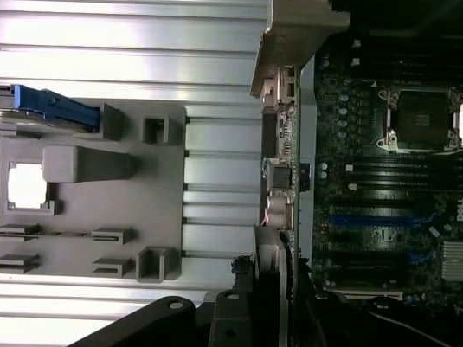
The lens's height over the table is 40 centimetres.
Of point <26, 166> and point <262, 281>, point <262, 281> is higher.
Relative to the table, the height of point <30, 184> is 2 centimetres.
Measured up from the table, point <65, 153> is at 14 centimetres.
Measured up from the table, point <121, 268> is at 3 centimetres.
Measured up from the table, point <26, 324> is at 0 centimetres.
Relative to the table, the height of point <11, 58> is 0 centimetres.
